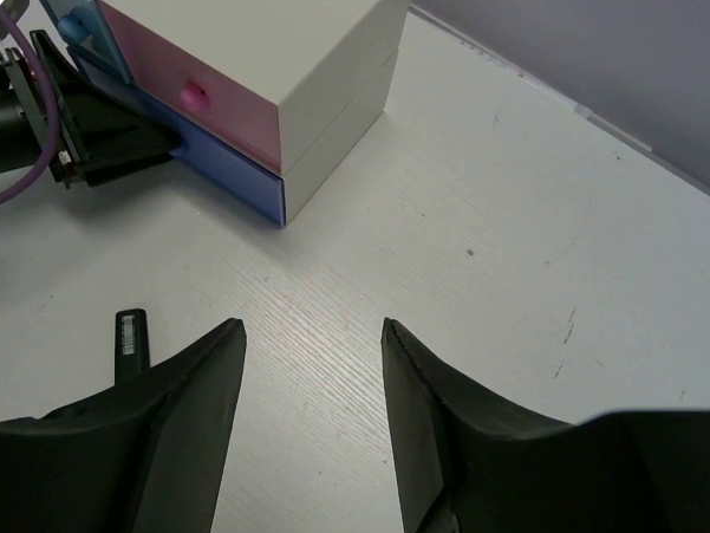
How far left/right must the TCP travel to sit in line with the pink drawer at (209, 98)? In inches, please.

Measured left/right from the fingertips, the pink drawer at (209, 98) sits 3.1 inches left.

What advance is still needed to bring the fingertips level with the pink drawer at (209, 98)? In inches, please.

The approach depth from the fingertips to the pink drawer at (209, 98) is about 8.5 inches.

